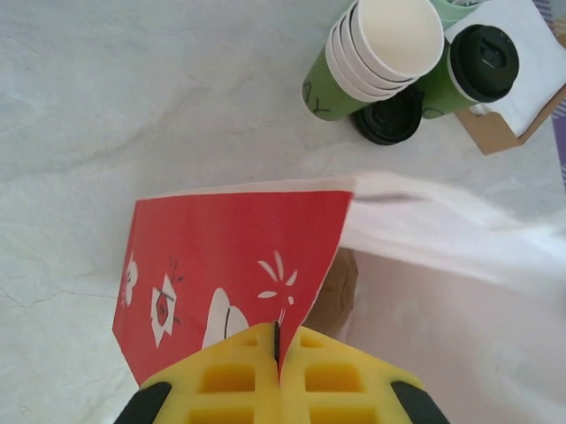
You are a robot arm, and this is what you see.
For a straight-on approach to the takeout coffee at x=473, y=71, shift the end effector 21.0 cm right and 4.7 cm up.
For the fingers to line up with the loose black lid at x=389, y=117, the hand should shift 14.4 cm right.
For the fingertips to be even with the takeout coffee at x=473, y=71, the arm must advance 32.9 cm.
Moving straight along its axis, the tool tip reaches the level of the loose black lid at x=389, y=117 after 38.8 cm.
